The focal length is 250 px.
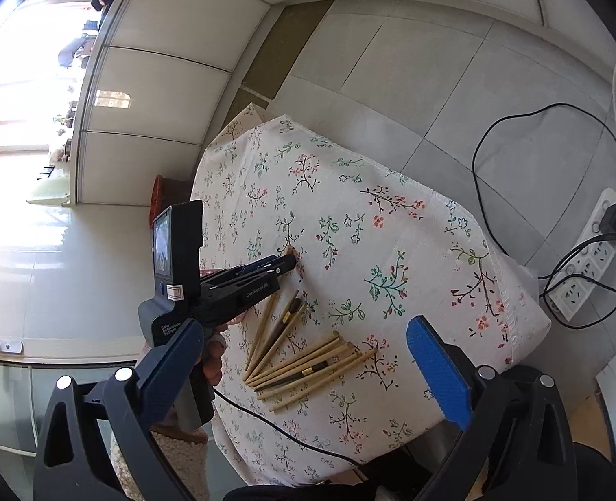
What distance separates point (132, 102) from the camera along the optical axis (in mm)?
750

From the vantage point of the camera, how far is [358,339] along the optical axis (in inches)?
8.92

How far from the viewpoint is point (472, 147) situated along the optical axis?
0.349 meters

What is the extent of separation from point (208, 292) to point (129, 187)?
4.018 feet

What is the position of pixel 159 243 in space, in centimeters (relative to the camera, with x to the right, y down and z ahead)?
(-13.9, -0.6, 20.6)

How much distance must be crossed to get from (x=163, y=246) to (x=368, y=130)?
49.9cm

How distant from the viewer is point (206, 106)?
3.229 feet

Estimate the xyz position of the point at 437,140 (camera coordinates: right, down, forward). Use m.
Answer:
(0.247, -0.208, 0.399)

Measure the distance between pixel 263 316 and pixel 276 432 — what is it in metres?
0.208

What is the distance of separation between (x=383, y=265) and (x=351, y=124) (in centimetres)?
47.3

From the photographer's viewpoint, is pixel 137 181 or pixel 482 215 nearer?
pixel 482 215

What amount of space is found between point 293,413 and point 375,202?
0.962 feet

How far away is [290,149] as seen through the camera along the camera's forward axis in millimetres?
308

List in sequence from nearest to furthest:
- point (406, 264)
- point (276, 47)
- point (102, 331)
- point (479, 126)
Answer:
point (406, 264) → point (479, 126) → point (102, 331) → point (276, 47)

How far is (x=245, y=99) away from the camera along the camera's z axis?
3.160 feet

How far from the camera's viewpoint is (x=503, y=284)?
5.30 inches

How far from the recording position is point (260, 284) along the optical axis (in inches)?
8.86

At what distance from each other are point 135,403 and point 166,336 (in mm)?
130

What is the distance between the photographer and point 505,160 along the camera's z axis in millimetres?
304

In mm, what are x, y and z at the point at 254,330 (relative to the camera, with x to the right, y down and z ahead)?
(-83, 124, 369)

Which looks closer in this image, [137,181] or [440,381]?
[440,381]

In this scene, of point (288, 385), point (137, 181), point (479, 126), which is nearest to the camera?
point (288, 385)
